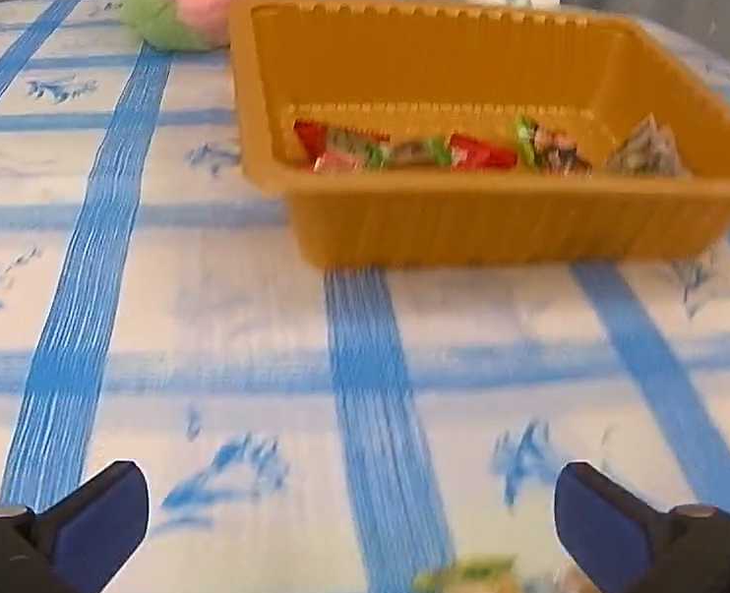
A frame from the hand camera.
Depth of the spot at (x=532, y=109) from the viewer in inches? Digits only. 18.3
depth of the spot at (x=650, y=471)
Report lengths in inches. Digits only. 9.6
Please tell me the depth of the spot at (x=102, y=42) as seen from the camera. Report lengths in inches. Digits only. 21.1
Would you say the spot at (x=436, y=398) sits under 4.3 inches away from the camera? Yes or no? No
Tell me how far into the scene the spot at (x=399, y=57) sits, measured from the camera. Report lengths in inches. Digits only. 17.0
